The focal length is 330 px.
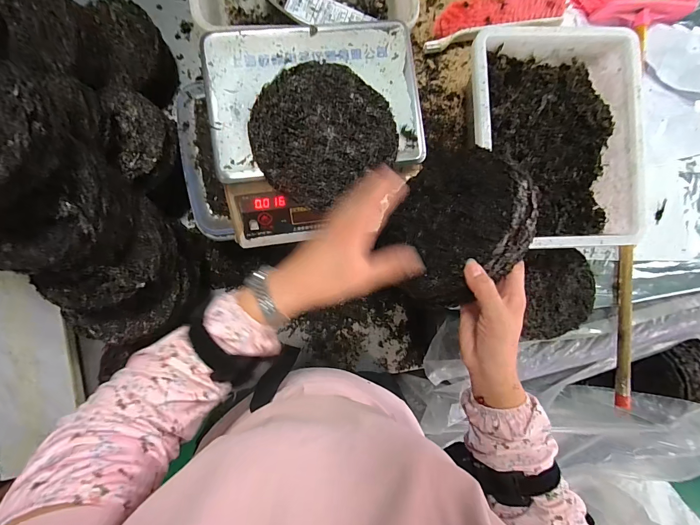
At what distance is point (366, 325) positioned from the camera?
0.792 metres

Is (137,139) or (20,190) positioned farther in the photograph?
(137,139)

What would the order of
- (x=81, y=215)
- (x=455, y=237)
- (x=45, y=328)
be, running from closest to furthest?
(x=455, y=237)
(x=81, y=215)
(x=45, y=328)

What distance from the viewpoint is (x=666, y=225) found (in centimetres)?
67.4

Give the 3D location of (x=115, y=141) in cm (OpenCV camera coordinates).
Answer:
(-41.8, -21.5, 59.6)

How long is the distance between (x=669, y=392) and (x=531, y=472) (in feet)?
2.212

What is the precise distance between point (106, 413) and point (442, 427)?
22.92 inches

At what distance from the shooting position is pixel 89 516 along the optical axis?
0.724ft

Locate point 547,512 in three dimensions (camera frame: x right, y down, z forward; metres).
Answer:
(0.194, 0.245, 0.328)

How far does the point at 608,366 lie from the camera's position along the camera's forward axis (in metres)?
0.728

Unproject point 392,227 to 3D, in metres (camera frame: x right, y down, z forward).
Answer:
(0.060, -0.049, 0.472)

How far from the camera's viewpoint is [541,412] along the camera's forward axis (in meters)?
0.342

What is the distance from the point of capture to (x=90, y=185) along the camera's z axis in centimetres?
46.8

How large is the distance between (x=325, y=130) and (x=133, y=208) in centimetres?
33.6

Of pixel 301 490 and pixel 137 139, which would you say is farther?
pixel 137 139

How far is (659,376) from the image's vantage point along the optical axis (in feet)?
2.513

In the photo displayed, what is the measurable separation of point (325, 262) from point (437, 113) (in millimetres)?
475

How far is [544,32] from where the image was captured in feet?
1.794

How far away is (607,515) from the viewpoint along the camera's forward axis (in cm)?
87.2

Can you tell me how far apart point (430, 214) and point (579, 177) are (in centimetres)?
37.0

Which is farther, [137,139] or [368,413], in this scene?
[137,139]

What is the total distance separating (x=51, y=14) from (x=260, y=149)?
0.494 meters

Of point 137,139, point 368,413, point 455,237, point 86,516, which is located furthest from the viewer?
point 137,139
